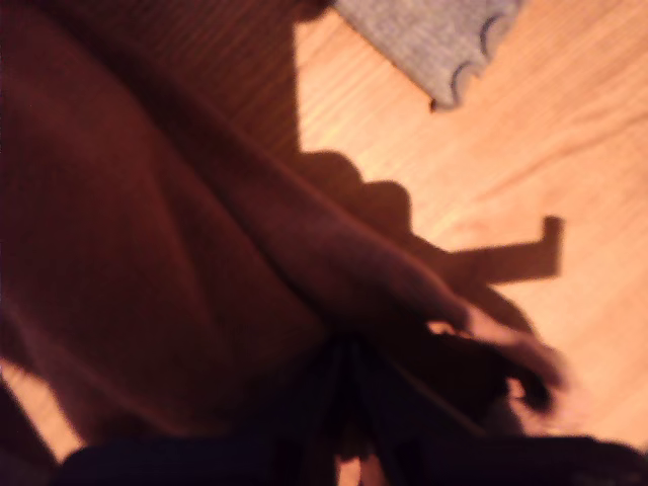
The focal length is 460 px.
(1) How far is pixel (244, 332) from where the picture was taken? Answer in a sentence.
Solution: Pixel (244, 332) is at a depth of 11.1 centimetres.
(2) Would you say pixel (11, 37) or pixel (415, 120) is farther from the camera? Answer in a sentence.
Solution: Between pixel (11, 37) and pixel (415, 120), the more distant from the lens is pixel (415, 120).
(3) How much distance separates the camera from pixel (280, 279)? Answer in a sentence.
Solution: Pixel (280, 279) has a depth from the camera of 11.8 centimetres.
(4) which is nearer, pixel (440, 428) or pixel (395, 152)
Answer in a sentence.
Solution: Between pixel (440, 428) and pixel (395, 152), the lens is nearest to pixel (440, 428).
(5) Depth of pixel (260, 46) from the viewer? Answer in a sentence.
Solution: The camera is separated from pixel (260, 46) by 11.8 centimetres.
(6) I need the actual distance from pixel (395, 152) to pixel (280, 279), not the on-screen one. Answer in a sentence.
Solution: The 3D distance between pixel (395, 152) and pixel (280, 279) comes to 4.9 centimetres.
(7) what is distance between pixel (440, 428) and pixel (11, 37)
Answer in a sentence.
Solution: Between pixel (440, 428) and pixel (11, 37), the distance is 11.6 centimetres.
